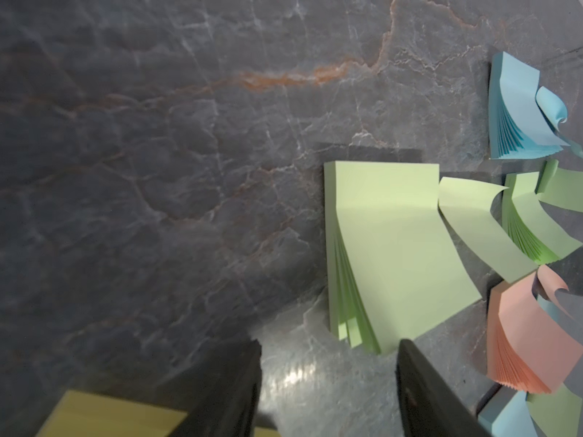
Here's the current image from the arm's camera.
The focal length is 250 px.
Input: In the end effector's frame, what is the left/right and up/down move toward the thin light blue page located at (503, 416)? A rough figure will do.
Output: right: 15 cm, down: 15 cm
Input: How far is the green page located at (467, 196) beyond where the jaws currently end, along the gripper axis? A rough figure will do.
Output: roughly 10 cm
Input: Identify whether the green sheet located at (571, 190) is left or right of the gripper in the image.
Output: right
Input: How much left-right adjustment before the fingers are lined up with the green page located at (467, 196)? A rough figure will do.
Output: right: 10 cm
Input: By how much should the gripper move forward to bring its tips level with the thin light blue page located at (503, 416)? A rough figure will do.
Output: roughly 5 cm
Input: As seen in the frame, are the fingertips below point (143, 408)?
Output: no
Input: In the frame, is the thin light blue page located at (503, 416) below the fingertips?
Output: yes
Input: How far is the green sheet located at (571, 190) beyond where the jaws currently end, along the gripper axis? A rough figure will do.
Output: roughly 18 cm
